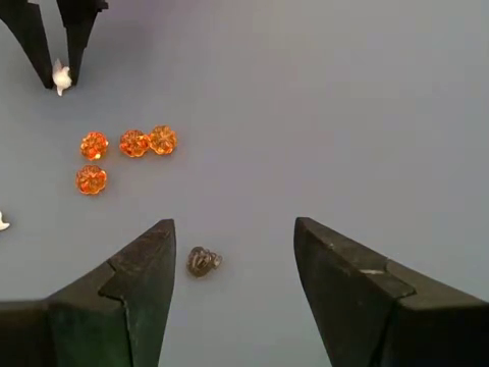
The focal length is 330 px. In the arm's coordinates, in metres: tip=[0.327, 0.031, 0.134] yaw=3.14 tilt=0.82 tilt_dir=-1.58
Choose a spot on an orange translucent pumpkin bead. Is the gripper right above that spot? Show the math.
Orange translucent pumpkin bead: at (92, 174)
Spot straight below the gripper: (216, 298)
Gap right in the picture ~ -0.095 m
Gap up in the picture ~ 0.088 m
Picture right, in the arm's axes = (cos(yaw), sin(yaw)) = (cos(3.14), sin(3.14)) = (-1.000, 0.002)
Picture up, in the arm's axes = (-sin(yaw), cos(yaw)) = (-0.002, -1.000)
Move = gap right * picture right + gap up * picture up = -0.095 * (-1.000, 0.002) + 0.088 * (-0.002, -1.000) = (0.095, -0.088) m
Goal = tip + move = (0.327, 0.031) + (0.095, -0.088) = (0.422, -0.057) m
Length of the move = sqrt(0.095**2 + (-0.088)**2) = 0.129 m
Lined up (within 0.02 m)? 0.129 >= 0.02, so no
